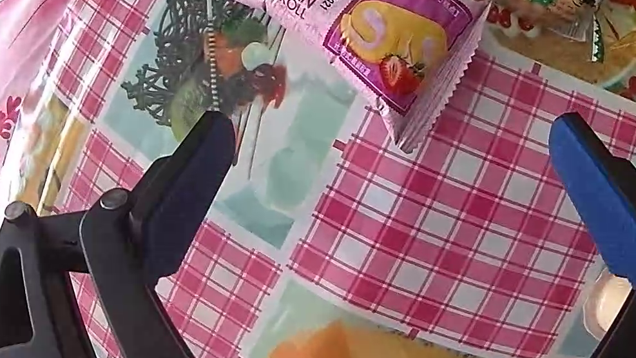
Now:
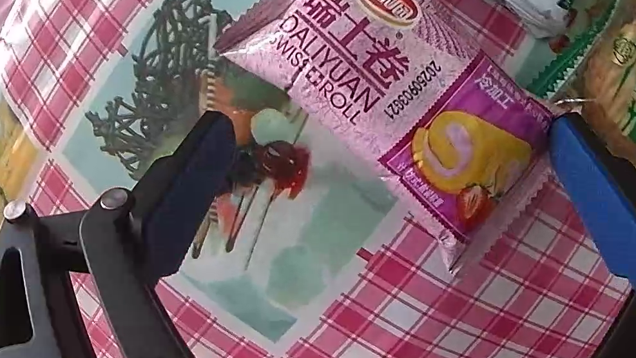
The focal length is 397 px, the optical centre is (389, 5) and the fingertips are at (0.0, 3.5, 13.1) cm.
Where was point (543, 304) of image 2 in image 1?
[514, 179]
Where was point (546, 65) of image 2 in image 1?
out of view
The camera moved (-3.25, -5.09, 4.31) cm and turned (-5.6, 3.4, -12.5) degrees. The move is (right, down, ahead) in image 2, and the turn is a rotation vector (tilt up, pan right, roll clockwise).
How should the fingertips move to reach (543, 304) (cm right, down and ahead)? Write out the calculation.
Same point in image 1: (514, 179)
Lens distortion: too large to triangulate
Depth ≈ 11.4 cm
Right of the camera ≈ 6.0 cm
Down from the camera ≈ 11.7 cm
Offset = (right, down, depth) − fingertips = (6.0, 11.7, 11.4) − (0.0, 3.5, 13.1) = (6.0, 8.2, -1.7) cm
Between the fingers? no
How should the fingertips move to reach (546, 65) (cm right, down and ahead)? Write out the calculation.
Same point in image 1: out of view, so can't triangulate
Depth ≈ 14.0 cm
Right of the camera ≈ 5.9 cm
Down from the camera ≈ 2.2 cm
Offset = (right, down, depth) − fingertips = (5.9, 2.2, 14.0) − (0.0, 3.5, 13.1) = (5.9, -1.3, 0.9) cm
Between the fingers? no
